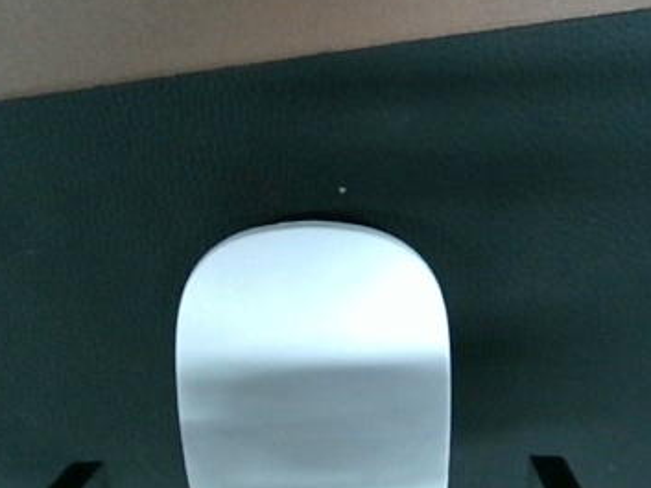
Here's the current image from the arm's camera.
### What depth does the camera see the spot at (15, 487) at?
0.199 metres

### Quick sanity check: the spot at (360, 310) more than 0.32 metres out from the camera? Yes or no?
no

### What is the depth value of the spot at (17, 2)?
0.137 metres

